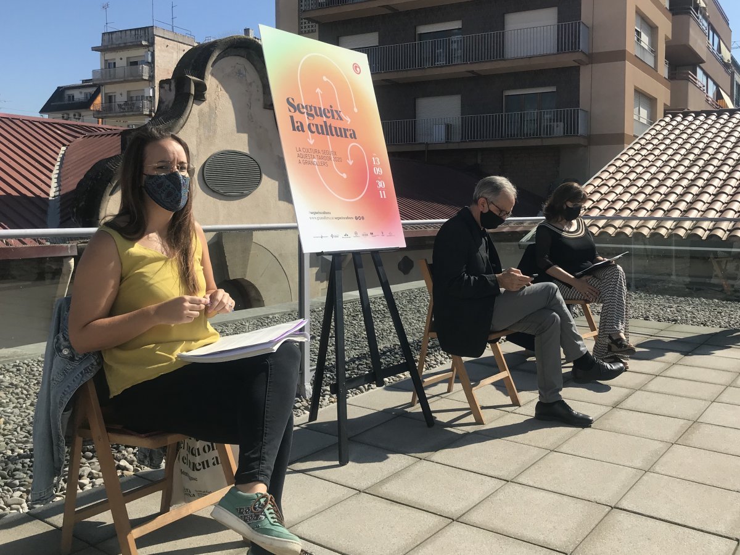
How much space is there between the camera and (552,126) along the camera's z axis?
2375 centimetres

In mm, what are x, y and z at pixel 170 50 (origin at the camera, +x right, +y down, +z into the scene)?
(-18094, -20611, 62406)

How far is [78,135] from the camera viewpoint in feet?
68.2

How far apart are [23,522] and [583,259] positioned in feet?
13.7

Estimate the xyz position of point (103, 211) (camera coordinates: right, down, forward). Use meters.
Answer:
(-4.34, -1.08, 11.20)

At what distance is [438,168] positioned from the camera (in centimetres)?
2505

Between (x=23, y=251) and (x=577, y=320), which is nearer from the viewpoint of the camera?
(x=23, y=251)

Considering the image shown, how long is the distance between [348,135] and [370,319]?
103 centimetres

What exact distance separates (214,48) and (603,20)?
599 inches

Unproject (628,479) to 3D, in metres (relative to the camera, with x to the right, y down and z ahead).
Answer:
(1.17, 0.92, 3.12)

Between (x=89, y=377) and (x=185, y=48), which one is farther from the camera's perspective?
(x=185, y=48)

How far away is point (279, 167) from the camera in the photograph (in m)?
14.7

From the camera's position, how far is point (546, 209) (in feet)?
17.7

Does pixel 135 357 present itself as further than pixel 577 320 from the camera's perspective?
No

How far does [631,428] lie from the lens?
12.6 ft

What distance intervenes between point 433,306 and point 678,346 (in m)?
2.96

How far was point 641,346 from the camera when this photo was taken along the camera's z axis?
5977 mm

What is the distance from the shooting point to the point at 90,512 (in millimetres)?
2531

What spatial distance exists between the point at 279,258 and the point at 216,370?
2.29 meters

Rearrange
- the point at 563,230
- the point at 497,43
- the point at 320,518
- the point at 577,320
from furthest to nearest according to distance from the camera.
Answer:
the point at 497,43, the point at 577,320, the point at 563,230, the point at 320,518

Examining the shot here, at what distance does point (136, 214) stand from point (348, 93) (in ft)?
5.68

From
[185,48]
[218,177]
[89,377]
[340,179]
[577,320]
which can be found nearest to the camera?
[89,377]

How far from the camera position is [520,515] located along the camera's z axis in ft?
9.08
